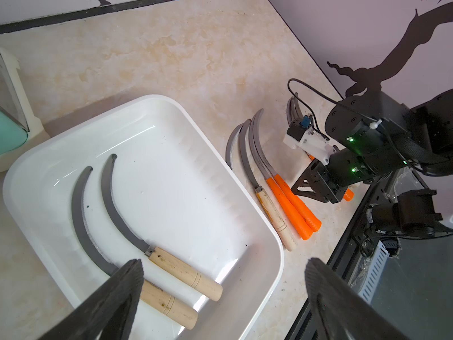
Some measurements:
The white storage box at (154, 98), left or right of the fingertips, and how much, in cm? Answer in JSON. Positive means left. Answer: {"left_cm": 11.1}
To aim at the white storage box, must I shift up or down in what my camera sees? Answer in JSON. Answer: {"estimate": "up"}
